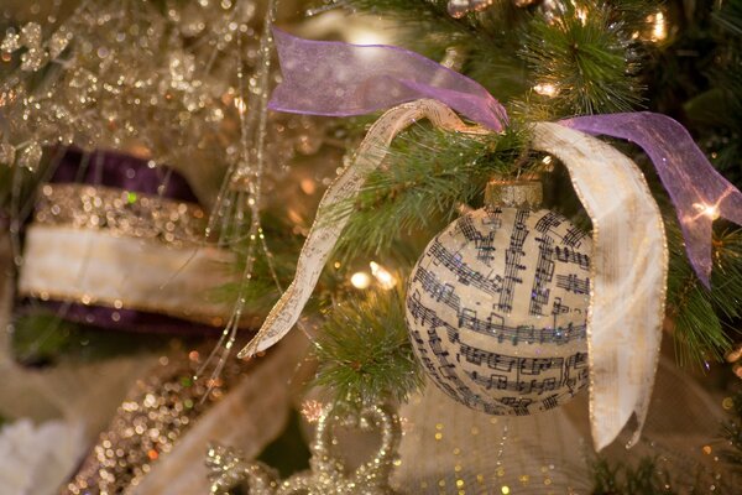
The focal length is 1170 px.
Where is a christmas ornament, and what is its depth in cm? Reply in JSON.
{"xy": [503, 307], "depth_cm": 44.7}
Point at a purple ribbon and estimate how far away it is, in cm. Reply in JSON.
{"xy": [370, 82], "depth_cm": 47.2}
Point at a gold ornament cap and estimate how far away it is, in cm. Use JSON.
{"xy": [515, 193], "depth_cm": 47.4}
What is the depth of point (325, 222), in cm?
46.8
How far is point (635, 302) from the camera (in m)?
0.43
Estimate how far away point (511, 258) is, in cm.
45.0
